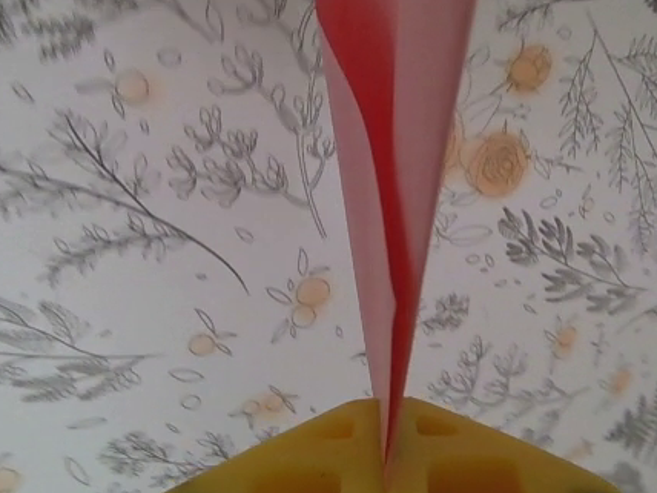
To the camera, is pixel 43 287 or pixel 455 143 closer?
pixel 43 287

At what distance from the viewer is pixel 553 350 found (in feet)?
0.942

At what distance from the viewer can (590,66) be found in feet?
0.765

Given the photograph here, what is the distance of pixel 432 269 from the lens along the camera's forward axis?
241 mm

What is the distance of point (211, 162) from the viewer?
0.628 feet

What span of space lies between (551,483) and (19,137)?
0.161 m

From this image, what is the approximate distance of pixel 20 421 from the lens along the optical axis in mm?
201

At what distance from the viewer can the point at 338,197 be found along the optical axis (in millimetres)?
213

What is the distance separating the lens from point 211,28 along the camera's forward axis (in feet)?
0.578

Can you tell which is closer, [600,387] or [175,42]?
[175,42]

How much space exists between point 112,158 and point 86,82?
0.023 m

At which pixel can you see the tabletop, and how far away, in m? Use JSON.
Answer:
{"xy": [66, 138], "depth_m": 0.174}

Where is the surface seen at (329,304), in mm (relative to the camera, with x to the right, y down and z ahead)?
(1, 22, 228)

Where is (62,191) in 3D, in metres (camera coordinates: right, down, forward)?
(-0.077, -0.016, 0.179)

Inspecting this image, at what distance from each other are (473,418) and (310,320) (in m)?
0.106

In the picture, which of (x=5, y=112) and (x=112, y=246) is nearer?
(x=5, y=112)

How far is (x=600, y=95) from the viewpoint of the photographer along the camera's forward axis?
0.241m

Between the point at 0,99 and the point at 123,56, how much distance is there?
34 millimetres
